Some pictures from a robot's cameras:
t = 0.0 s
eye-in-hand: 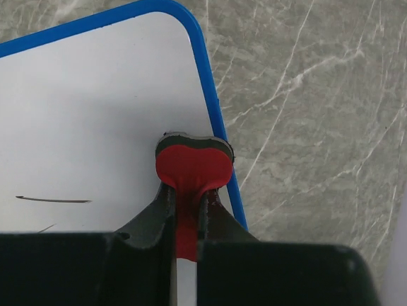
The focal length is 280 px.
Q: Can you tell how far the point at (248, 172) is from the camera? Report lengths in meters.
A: about 0.354 m
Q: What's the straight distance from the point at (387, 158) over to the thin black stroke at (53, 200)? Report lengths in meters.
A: about 0.556 m
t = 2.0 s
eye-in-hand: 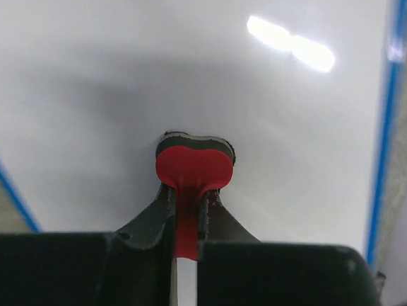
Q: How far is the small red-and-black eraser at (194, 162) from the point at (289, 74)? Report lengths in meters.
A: about 0.058 m
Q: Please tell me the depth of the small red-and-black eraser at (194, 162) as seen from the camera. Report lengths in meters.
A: about 0.123 m
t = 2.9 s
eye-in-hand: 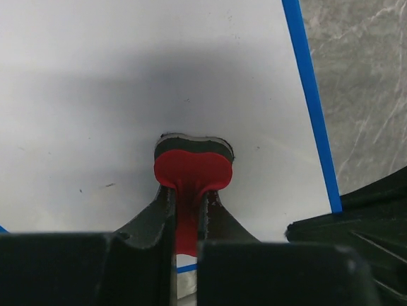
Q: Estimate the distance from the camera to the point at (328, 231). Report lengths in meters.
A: about 0.163 m
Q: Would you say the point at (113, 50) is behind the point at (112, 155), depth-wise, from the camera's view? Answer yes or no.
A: no
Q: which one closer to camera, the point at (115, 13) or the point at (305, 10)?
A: the point at (115, 13)
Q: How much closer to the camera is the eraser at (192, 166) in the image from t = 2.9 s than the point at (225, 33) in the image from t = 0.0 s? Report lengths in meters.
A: 0.184 m
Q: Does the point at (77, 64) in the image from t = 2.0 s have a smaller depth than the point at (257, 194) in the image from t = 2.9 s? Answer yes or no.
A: yes
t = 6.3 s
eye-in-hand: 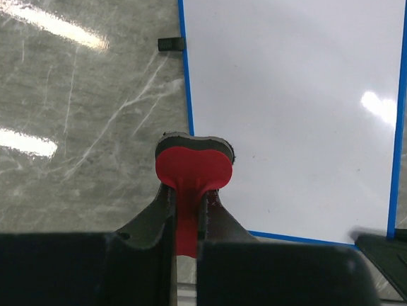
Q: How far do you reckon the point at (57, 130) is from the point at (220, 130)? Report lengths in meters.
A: about 0.179 m
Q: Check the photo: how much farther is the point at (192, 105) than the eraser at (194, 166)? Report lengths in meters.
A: about 0.200 m
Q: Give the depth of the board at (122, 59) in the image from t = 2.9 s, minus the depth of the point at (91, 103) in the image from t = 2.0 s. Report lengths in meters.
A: -0.029 m
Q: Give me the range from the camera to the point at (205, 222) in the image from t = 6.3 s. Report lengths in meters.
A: about 0.091 m
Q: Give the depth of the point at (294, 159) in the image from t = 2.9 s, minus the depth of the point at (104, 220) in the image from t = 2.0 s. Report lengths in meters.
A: -0.037 m
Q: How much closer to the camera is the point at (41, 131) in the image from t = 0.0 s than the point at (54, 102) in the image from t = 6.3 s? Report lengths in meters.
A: 0.128 m
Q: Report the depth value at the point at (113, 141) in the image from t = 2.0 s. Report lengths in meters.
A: about 0.149 m
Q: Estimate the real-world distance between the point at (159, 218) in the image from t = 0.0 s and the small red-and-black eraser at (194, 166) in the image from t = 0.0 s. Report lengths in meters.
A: about 0.036 m
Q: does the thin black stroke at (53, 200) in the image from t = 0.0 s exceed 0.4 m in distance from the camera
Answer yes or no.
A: no
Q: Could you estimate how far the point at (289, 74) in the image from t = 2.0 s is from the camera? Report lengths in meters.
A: about 0.123 m
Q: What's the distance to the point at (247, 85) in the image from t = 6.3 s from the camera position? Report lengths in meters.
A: about 0.294 m
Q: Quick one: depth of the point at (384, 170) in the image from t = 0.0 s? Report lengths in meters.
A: about 0.516 m
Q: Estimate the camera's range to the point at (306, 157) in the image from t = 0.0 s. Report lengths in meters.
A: about 0.403 m
